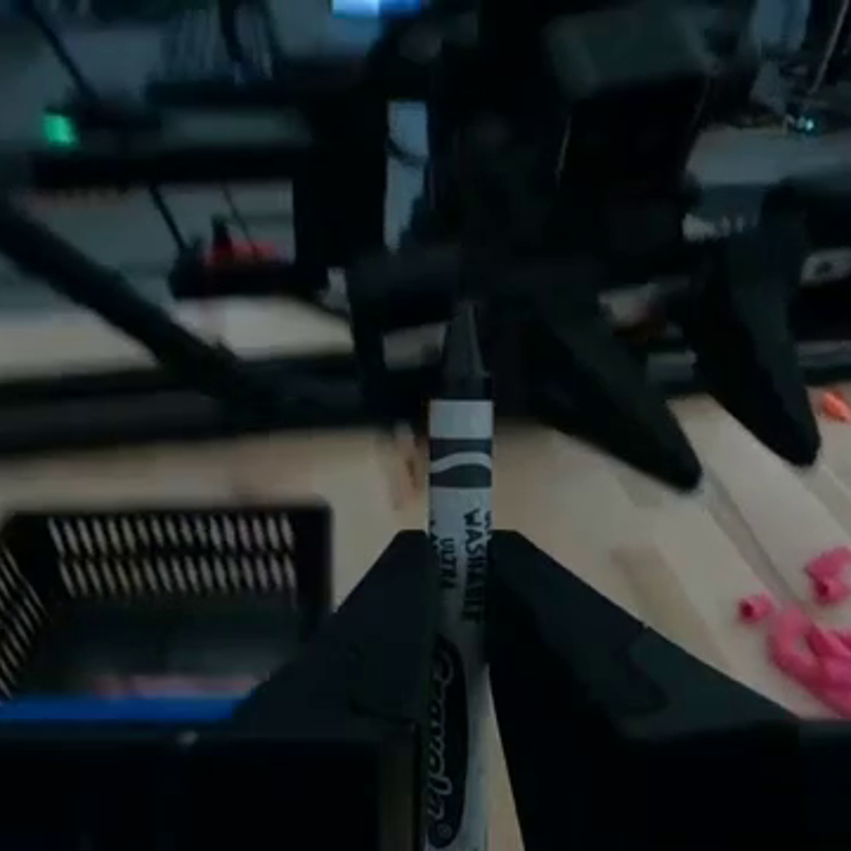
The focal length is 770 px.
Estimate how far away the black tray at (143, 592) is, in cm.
35.5
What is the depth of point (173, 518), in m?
0.366
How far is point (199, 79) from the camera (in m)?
0.841
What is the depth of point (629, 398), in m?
0.214
